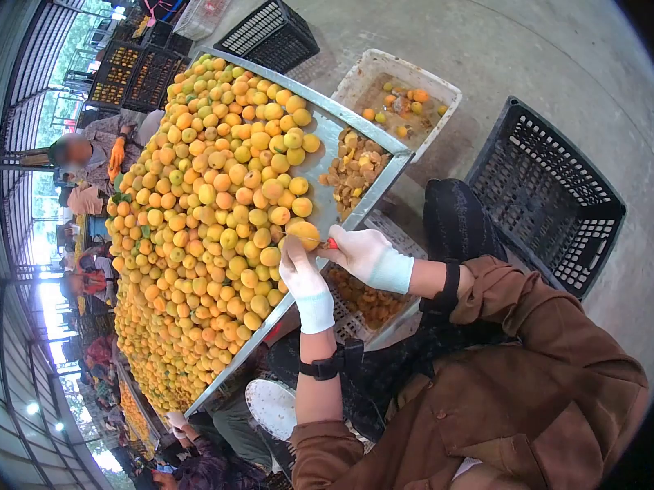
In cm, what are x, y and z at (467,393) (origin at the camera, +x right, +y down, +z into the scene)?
(18.9, 19.8, 25.2)

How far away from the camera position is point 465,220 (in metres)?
0.343

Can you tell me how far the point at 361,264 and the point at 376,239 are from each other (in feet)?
0.153

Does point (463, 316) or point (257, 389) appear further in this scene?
point (257, 389)

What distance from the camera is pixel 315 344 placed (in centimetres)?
35.0

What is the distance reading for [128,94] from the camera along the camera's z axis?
946mm

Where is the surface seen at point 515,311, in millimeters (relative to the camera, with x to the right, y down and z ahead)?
(275, 99, 280)

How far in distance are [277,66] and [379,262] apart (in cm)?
114.2

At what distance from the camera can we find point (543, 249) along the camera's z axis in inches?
23.25

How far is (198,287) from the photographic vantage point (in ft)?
2.043

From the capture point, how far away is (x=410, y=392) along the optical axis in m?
0.406

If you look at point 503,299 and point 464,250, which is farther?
point 464,250

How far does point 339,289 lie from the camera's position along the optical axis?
934 mm

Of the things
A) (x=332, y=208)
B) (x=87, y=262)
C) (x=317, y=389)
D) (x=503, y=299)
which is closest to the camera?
(x=503, y=299)

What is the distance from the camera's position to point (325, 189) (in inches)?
21.12

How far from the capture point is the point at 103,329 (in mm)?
2025

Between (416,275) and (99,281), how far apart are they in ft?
6.559

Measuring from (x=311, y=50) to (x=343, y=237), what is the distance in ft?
3.402

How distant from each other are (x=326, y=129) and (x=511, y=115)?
19.75 inches

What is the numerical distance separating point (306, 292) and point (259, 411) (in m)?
0.791

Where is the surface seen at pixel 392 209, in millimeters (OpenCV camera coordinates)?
(232, -125, 866)

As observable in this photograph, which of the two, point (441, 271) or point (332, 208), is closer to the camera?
point (441, 271)

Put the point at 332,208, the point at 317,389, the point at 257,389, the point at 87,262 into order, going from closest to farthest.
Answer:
the point at 317,389
the point at 332,208
the point at 257,389
the point at 87,262
